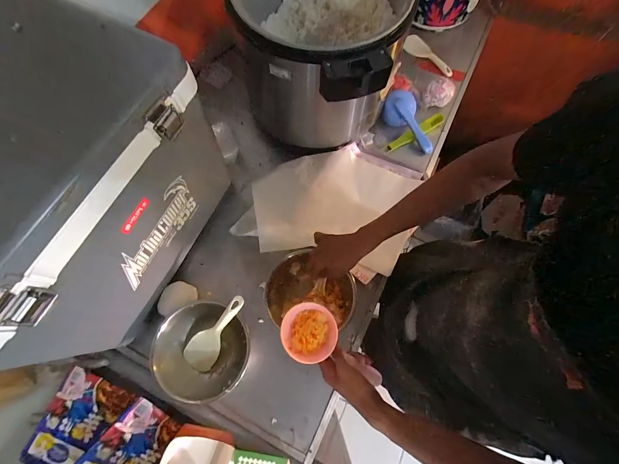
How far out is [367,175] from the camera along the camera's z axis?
772 mm

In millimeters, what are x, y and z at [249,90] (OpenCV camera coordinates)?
(-126, -296, 578)

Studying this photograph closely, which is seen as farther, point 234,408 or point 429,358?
point 234,408

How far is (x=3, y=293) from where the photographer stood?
30.4cm

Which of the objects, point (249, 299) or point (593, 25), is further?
point (593, 25)

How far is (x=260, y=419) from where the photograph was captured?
575 mm

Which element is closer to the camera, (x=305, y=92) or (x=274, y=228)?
(x=305, y=92)

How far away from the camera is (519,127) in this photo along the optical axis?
106.0 cm

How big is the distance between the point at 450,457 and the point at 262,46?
707mm

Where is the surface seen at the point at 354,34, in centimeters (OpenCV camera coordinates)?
(10.3, -45.1, 63.0)

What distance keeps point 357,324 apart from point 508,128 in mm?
998

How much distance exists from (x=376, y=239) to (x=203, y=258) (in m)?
0.423

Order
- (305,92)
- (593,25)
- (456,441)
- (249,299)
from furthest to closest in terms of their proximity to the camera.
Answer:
(593,25), (249,299), (305,92), (456,441)

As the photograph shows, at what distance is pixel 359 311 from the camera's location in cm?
63.6

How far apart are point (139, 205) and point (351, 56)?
1.423 ft

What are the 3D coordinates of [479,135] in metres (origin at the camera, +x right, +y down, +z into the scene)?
(0.666, -0.380, 1.085)

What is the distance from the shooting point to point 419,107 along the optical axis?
2.652ft

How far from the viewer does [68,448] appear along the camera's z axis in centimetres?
51.6

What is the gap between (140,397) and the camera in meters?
0.531

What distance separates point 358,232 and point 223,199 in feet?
1.293

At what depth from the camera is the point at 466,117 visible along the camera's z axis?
102.5cm

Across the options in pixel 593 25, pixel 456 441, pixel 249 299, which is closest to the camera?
pixel 456 441

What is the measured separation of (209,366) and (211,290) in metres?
0.166
